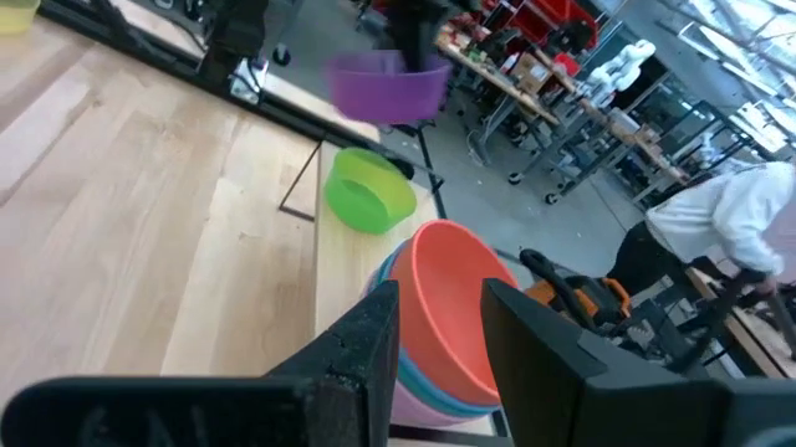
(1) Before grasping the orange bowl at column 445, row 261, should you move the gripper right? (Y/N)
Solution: Y.
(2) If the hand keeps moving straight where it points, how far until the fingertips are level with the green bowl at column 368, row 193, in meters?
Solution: About 0.390m.
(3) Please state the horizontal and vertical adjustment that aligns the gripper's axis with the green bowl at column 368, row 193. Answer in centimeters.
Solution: Left 4.7cm, down 8.0cm.
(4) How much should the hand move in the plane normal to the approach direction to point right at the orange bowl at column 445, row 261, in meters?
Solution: Right 0.030m, down 0.089m.
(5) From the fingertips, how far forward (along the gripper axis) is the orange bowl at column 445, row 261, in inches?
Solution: About 8.3in.
